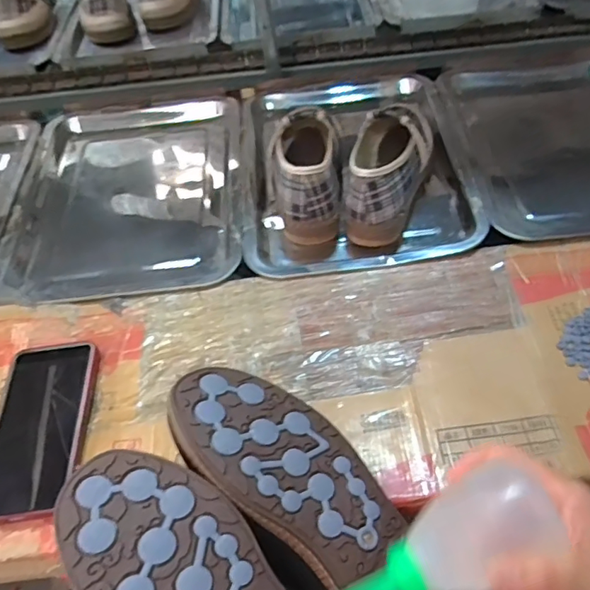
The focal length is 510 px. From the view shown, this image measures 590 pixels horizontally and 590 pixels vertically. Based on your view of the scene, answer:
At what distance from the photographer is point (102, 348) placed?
0.523 metres

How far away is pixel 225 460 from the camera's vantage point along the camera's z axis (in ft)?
1.115

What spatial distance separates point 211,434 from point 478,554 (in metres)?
0.191

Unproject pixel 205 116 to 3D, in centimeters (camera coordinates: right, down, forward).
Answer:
(-11.9, -24.2, 78.6)

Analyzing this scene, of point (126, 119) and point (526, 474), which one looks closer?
point (526, 474)

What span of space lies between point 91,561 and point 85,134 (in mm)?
642

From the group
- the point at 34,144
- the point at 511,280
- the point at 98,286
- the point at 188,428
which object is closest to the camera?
the point at 188,428

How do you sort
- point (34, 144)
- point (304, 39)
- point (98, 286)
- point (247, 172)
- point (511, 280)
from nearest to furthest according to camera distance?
point (511, 280) → point (98, 286) → point (247, 172) → point (34, 144) → point (304, 39)

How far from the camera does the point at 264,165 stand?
691 millimetres

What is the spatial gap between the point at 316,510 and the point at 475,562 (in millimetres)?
127

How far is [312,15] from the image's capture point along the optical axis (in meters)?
1.061

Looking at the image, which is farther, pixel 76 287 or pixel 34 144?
pixel 34 144

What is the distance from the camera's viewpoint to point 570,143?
26.77 inches

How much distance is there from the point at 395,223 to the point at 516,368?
0.201 metres

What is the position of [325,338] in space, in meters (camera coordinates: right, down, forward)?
(0.030, 0.045, 0.495)

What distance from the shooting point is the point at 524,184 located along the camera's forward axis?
63.3 cm

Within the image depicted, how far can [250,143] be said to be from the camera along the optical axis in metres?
0.708

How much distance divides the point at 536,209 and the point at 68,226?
56.3 centimetres

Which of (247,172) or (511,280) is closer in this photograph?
(511,280)

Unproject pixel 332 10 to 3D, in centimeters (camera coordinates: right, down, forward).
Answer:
(7.8, -52.0, 105.0)

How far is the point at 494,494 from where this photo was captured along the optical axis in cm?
26.7

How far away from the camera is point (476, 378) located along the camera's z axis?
1.449 ft

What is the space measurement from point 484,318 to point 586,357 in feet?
0.326
